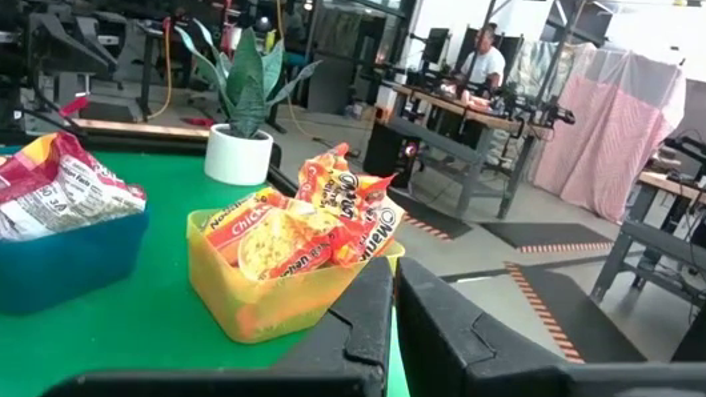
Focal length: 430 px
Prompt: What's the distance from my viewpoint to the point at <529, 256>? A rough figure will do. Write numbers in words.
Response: Ten feet.

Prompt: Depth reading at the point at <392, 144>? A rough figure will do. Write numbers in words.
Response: Thirteen feet.

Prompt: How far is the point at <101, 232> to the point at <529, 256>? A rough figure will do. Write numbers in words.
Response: Eleven feet.

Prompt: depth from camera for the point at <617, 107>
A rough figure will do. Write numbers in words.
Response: Fourteen feet.

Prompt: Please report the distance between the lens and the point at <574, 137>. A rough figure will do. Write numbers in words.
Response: Sixteen feet.

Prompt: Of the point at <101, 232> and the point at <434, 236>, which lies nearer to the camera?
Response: The point at <101, 232>.

